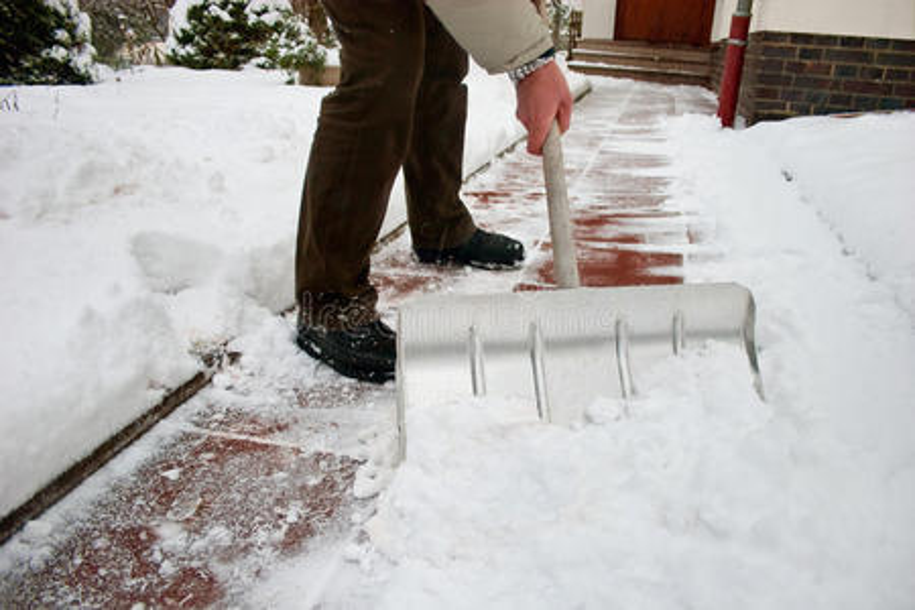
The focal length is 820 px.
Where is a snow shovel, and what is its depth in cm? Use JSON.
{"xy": [556, 332], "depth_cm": 117.9}
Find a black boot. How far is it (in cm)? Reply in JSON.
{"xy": [478, 253], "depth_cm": 178.1}
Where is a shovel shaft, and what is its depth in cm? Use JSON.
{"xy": [560, 212], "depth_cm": 130.0}
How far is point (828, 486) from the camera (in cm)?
104.4
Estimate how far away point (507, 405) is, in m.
1.129
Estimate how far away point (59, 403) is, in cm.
114.5
